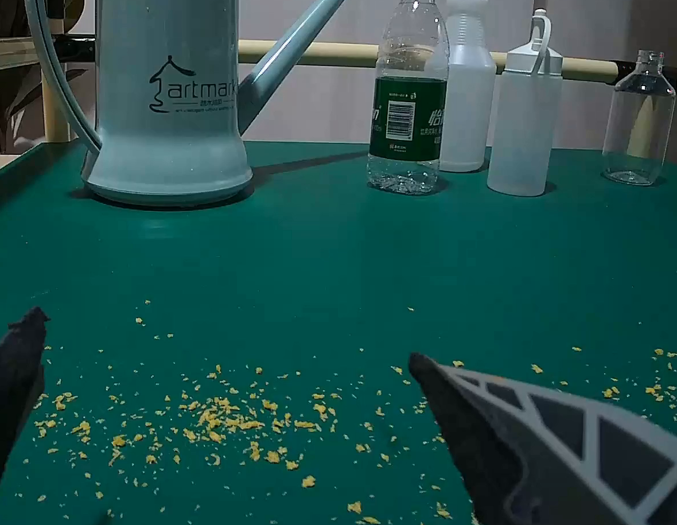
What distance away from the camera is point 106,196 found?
0.40 metres

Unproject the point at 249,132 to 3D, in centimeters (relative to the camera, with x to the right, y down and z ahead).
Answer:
(-25.6, -38.7, 163.0)

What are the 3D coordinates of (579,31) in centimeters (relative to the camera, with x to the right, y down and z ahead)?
(78.4, -72.8, 176.9)

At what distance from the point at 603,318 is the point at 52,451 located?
0.26 metres

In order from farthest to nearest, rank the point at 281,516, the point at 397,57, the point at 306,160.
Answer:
1. the point at 306,160
2. the point at 397,57
3. the point at 281,516

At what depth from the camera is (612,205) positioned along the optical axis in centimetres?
51.4

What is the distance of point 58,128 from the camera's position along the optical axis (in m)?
0.61

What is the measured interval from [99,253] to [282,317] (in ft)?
0.42

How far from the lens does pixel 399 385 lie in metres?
0.22

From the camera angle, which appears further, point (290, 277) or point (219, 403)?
point (290, 277)

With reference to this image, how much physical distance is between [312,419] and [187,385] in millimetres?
49

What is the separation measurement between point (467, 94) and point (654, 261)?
10.08 inches

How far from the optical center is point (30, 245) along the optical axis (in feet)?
1.02

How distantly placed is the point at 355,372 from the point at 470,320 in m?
0.08

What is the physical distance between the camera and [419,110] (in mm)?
459

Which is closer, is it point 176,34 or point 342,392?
point 342,392

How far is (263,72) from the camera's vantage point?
18.89 inches

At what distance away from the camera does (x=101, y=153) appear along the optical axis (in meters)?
0.40

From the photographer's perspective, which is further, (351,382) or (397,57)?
(397,57)

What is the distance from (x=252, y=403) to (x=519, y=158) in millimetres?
388

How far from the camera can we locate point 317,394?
210 millimetres

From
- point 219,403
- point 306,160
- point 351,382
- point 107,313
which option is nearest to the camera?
point 219,403

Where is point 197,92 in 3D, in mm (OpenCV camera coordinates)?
(-99, -123, 385)
